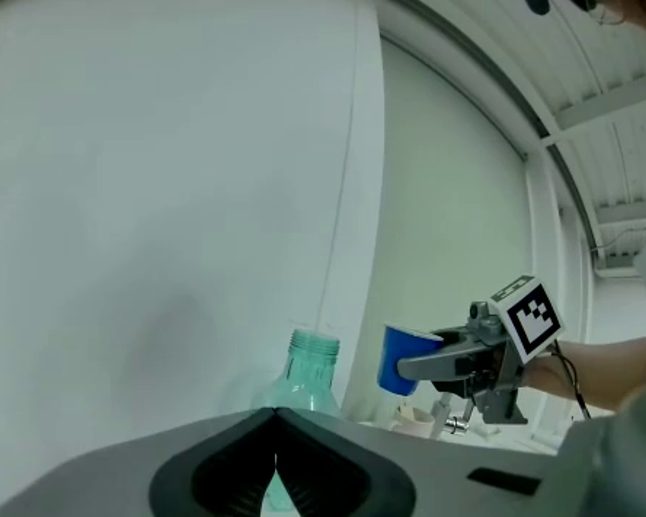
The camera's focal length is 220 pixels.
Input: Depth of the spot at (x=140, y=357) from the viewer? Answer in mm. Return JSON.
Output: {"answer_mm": 254}
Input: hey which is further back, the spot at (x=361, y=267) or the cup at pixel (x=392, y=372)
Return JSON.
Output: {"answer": "spot at (x=361, y=267)"}
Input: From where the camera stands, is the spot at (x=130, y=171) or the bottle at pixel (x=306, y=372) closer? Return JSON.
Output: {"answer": "bottle at pixel (x=306, y=372)"}
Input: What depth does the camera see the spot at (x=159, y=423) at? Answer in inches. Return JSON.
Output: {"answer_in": 9.5}
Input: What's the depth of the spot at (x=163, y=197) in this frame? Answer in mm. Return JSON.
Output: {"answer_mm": 317}
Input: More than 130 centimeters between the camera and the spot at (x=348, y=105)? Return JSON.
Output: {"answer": false}
